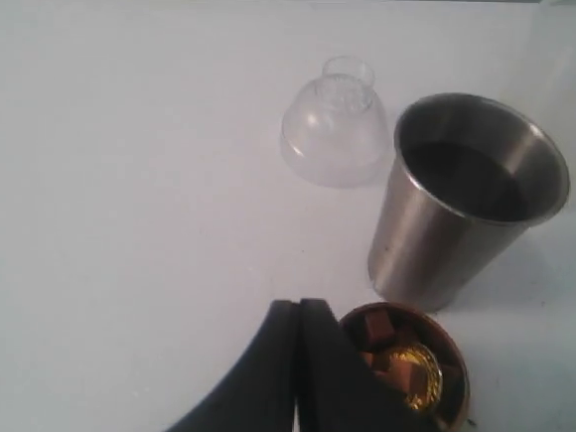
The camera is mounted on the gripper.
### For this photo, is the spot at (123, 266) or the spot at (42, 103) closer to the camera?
the spot at (123, 266)

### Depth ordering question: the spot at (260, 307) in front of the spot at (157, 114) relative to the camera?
yes

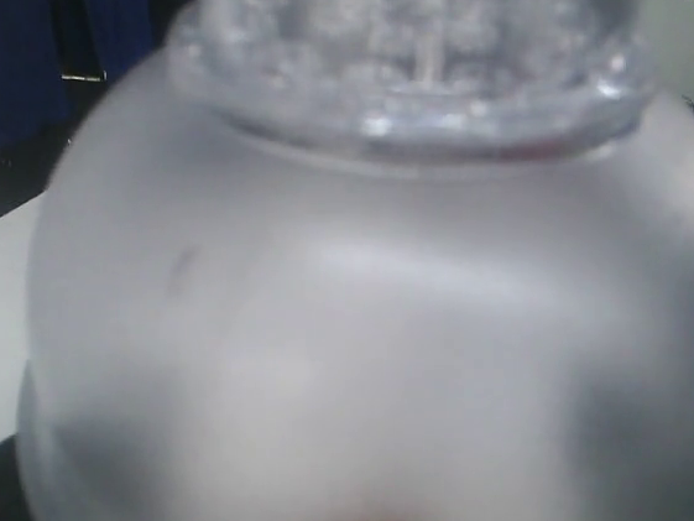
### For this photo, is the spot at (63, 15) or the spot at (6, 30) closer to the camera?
the spot at (6, 30)

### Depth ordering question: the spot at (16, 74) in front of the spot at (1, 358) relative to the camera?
no

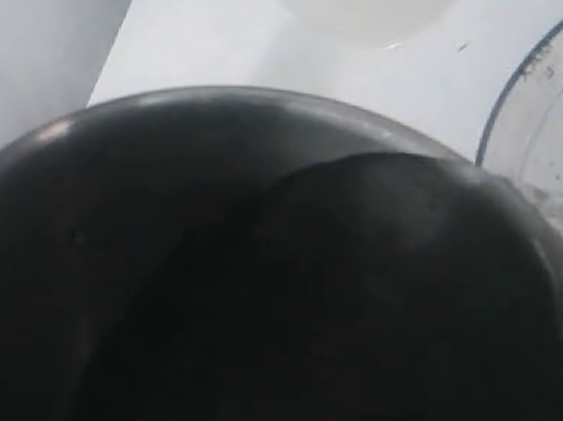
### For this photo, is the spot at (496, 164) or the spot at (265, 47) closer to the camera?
the spot at (496, 164)

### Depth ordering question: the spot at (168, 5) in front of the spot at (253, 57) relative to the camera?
no

